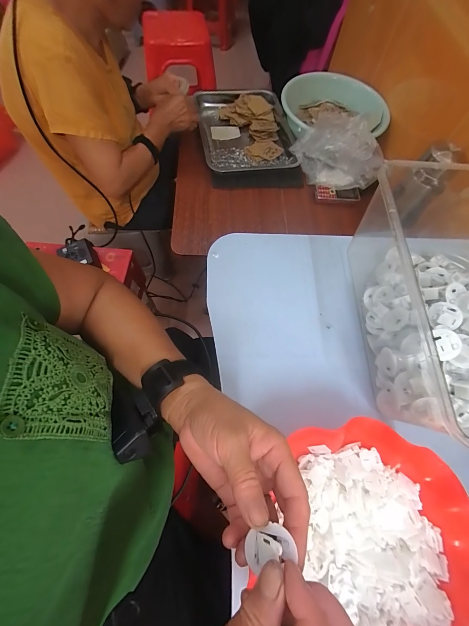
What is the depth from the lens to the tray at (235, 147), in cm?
78.9
